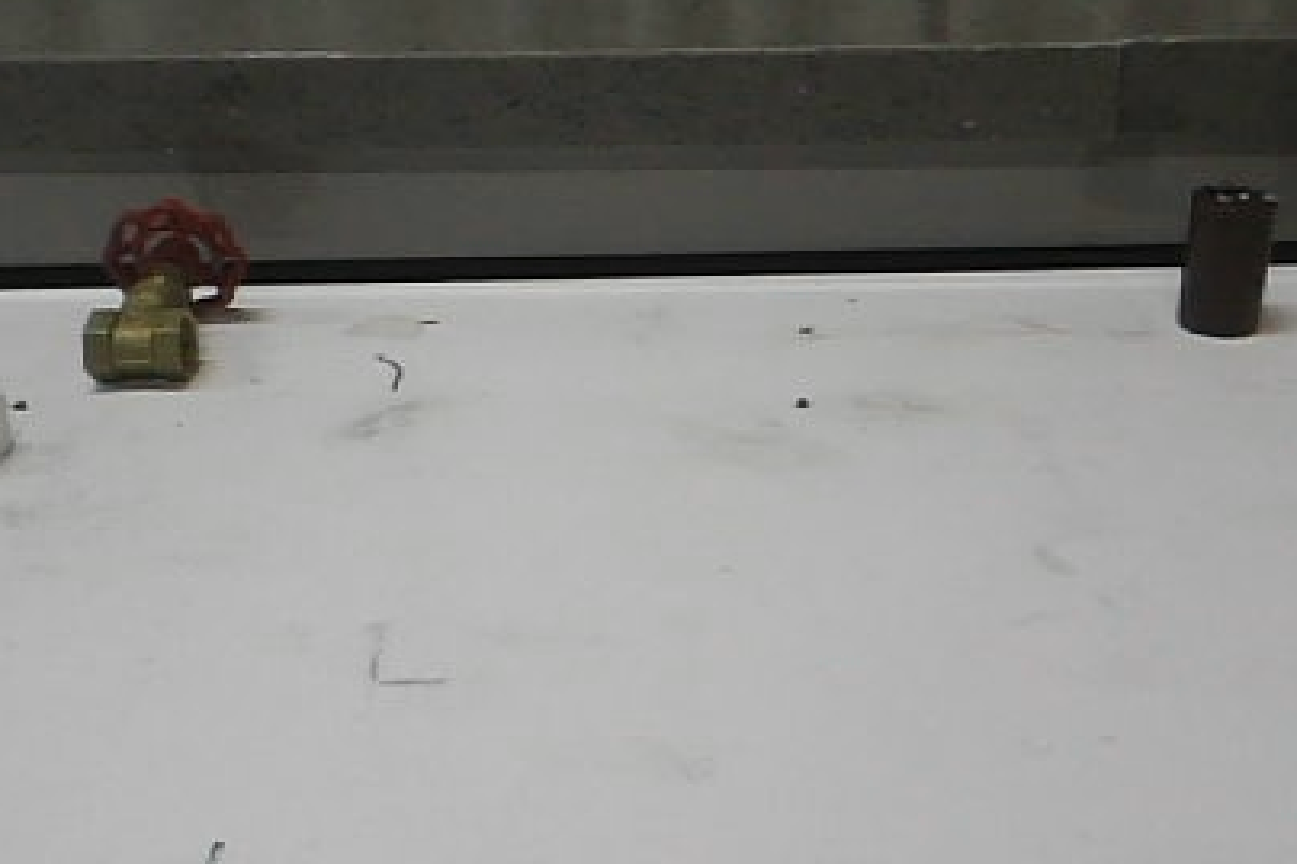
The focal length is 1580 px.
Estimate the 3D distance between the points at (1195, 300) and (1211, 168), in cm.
9.4
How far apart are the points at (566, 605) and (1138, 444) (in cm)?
20.1
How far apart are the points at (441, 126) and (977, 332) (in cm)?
22.6
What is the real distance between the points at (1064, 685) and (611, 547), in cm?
13.9
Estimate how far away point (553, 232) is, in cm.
66.3
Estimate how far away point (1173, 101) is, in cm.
62.5
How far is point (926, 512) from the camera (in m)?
0.480
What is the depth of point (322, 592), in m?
0.444
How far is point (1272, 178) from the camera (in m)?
0.656
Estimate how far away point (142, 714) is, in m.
0.393
